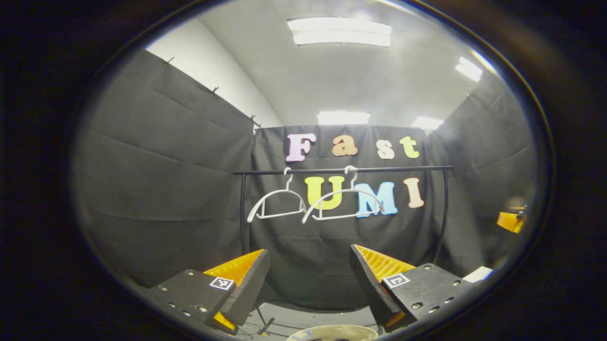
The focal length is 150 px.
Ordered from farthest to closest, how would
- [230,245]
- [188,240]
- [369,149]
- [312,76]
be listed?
[312,76], [369,149], [230,245], [188,240]

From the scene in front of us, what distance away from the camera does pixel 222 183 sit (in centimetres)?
105.9

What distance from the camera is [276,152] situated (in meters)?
1.415

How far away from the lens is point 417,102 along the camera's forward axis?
188.0 centimetres

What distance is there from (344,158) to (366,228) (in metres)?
0.694

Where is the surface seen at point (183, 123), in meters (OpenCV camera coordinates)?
(-0.808, -0.379, 0.734)

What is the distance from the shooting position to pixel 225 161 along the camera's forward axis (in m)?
1.117

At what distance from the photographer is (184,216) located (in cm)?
69.1

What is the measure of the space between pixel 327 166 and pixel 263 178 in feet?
1.908

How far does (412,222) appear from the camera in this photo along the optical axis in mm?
933

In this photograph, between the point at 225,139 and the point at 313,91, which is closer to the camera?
the point at 225,139

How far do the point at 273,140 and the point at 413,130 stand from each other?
1.432m

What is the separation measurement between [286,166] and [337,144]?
526 millimetres

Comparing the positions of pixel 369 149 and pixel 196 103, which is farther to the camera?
pixel 369 149

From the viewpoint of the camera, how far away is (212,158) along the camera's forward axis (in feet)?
3.277

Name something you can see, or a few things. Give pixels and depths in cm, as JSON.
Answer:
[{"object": "rail", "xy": [341, 170], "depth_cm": 53.4}]

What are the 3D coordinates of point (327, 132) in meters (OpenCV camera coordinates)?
(0.240, -0.449, 1.423)

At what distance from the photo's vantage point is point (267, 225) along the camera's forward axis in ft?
3.821
